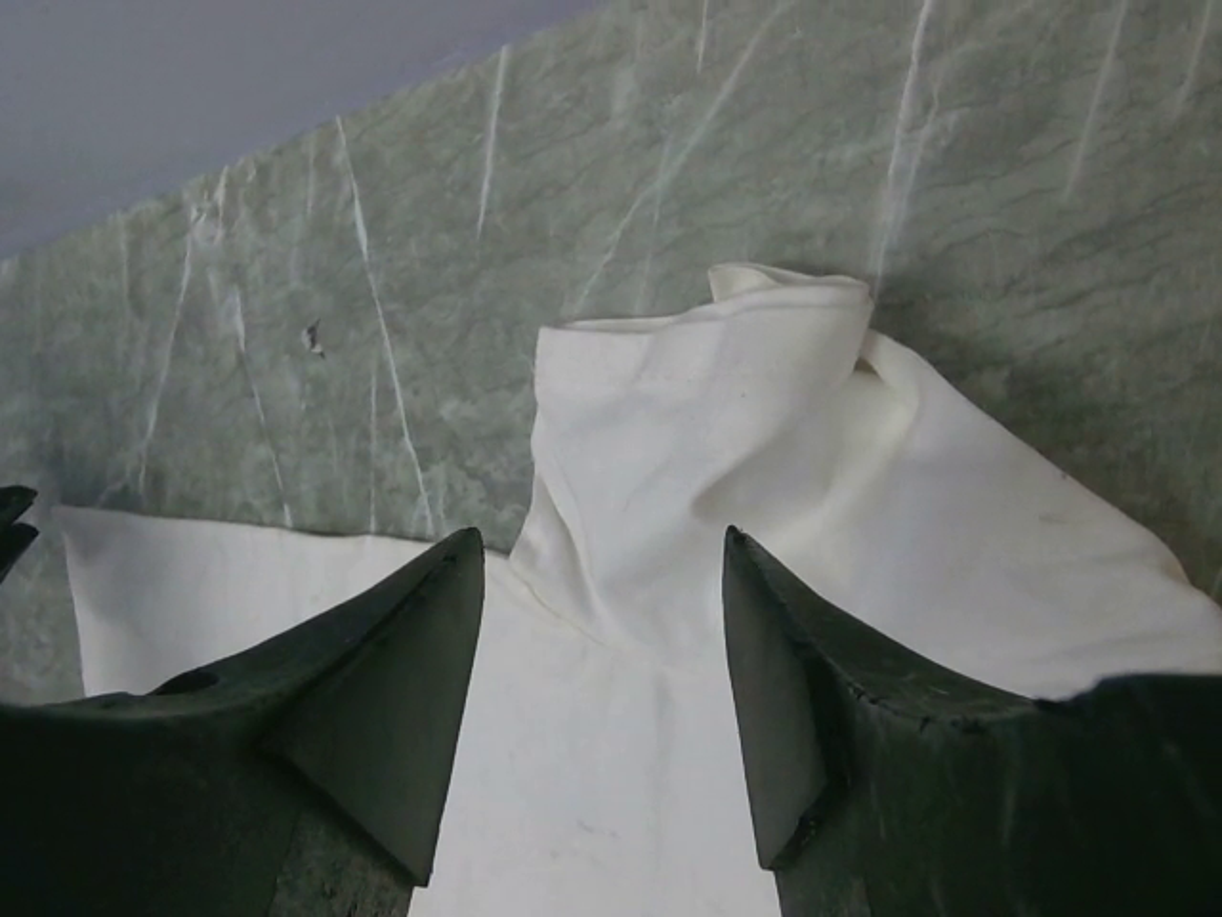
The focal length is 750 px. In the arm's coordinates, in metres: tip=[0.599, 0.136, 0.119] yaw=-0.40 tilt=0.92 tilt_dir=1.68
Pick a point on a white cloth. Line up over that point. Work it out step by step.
White cloth: pixel (757, 411)
Spot straight below the gripper: (741, 500)
Offset right in the picture ≈ 0.008 m
Offset up in the picture ≈ 0.025 m
Picture right, in the arm's axes = (cos(yaw), sin(yaw)) = (cos(-0.40), sin(-0.40)) = (0.921, -0.389)
Picture up, in the arm's axes = (-sin(yaw), cos(yaw)) = (0.389, 0.921)
Move = offset right * picture right + offset up * picture up = 0.008 * (0.921, -0.389) + 0.025 * (0.389, 0.921) = (0.017, 0.020) m
Goal = tip + move = (0.599, 0.136) + (0.017, 0.020) = (0.616, 0.156) m
Distance to move = sqrt(0.017^2 + 0.020^2) = 0.026 m
Lined up before the move (within 0.02 m)? 0.026 >= 0.02, so no
